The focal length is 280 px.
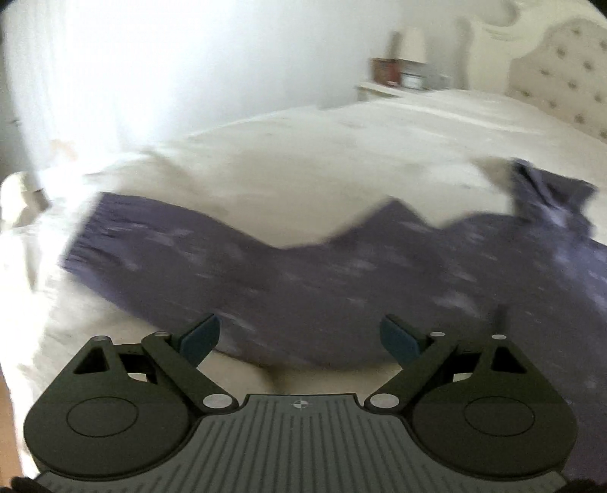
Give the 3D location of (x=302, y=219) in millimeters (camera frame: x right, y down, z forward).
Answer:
(-3, -36, 301)

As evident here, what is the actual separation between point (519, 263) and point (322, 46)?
5.050 ft

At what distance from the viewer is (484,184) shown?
37.7cm

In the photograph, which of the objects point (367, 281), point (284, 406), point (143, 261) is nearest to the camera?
point (284, 406)

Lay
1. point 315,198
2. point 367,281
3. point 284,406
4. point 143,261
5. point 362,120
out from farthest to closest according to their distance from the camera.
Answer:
point 362,120 > point 315,198 > point 367,281 > point 143,261 > point 284,406

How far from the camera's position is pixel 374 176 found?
36.8 centimetres

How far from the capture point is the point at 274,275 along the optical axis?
0.783ft

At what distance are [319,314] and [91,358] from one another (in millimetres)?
168

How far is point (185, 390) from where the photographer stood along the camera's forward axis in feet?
0.21

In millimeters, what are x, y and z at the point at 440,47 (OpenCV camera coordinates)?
(793, -1201, 1180)

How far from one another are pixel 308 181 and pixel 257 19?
1.30 metres

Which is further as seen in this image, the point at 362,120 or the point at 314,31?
the point at 314,31

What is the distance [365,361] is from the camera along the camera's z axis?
0.19m

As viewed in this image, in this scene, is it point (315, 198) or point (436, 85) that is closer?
point (315, 198)

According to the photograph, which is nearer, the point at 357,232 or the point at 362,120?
the point at 357,232

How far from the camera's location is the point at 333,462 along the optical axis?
0.04 m

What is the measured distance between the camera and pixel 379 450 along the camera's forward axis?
0.04 meters

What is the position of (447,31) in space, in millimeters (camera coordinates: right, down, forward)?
(821, -1271, 1084)

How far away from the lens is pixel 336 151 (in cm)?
41.8

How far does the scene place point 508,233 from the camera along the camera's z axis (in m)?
0.29

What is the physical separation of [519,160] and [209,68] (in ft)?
4.41

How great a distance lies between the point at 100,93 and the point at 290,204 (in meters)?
1.33

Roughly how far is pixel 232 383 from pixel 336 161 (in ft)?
1.08
